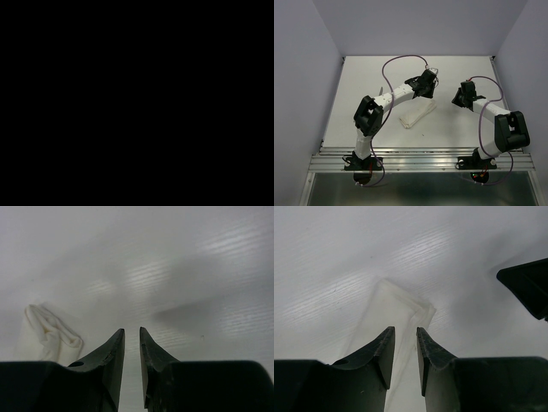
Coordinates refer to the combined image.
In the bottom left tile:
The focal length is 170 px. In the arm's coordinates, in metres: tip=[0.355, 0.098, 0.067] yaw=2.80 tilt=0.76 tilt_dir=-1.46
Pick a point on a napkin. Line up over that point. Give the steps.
Napkin: pixel (47, 335)
Where the gripper would land: (148, 319)
Error right in the image: about -0.159 m
Error up in the image: about -0.037 m
Image right, in the arm's axes = (cos(yaw), sin(yaw)) = (cos(2.80), sin(2.80)) = (-0.942, 0.335)
Image up, in the arm's axes = (-sin(yaw), cos(yaw)) = (-0.335, -0.942)
Move = error right * image right + error up * image up = -0.159 * (-0.942, 0.335) + (-0.037) * (-0.335, -0.942) = (0.162, -0.018) m
Goal = tip + move = (0.355, 0.098) + (0.162, -0.018) = (0.517, 0.080) m
Distance to move = sqrt(0.162^2 + (-0.018)^2) = 0.163 m
Lined up already (within 0.02 m)? 0.163 >= 0.02, so no
